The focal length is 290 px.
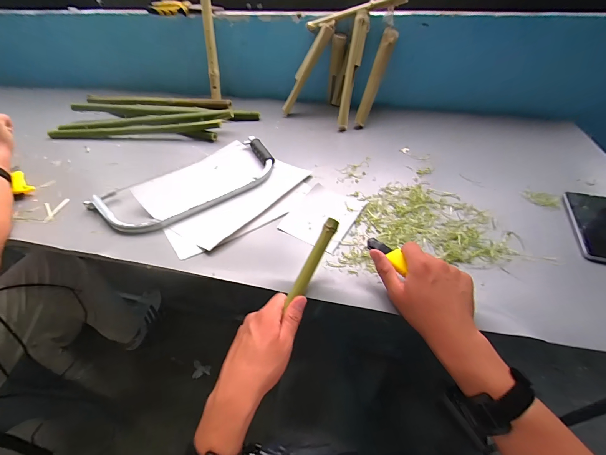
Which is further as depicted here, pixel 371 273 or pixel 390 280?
pixel 371 273

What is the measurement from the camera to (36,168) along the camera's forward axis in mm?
691

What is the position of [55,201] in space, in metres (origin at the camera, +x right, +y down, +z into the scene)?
(-0.501, -0.053, 0.593)

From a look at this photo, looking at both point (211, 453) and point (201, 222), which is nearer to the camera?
point (211, 453)

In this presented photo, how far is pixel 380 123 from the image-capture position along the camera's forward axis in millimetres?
831

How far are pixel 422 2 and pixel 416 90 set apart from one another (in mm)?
187

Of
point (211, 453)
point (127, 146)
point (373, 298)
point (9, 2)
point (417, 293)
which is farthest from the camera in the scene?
point (9, 2)

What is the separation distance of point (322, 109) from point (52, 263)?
35.40 inches

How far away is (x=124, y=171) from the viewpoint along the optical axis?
0.662 m

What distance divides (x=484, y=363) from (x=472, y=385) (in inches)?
1.05

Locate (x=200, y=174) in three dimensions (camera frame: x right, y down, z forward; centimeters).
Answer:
(-21.6, -11.1, 61.8)

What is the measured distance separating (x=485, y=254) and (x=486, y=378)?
0.709 feet

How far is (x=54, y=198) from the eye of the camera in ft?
1.974

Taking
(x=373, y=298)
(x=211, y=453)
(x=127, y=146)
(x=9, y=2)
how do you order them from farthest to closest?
(x=9, y=2) > (x=127, y=146) > (x=373, y=298) > (x=211, y=453)

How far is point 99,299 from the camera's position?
1.023 meters

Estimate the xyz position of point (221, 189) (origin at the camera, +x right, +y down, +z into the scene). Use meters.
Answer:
(-0.161, -0.076, 0.580)

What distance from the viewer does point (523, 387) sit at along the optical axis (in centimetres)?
29.1

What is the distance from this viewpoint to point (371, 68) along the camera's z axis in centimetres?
73.7

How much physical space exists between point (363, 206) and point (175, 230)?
34.0 cm

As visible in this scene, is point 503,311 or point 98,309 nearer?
point 503,311

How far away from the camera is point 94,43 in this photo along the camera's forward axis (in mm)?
927

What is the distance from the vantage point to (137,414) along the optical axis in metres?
0.976

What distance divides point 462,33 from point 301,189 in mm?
539
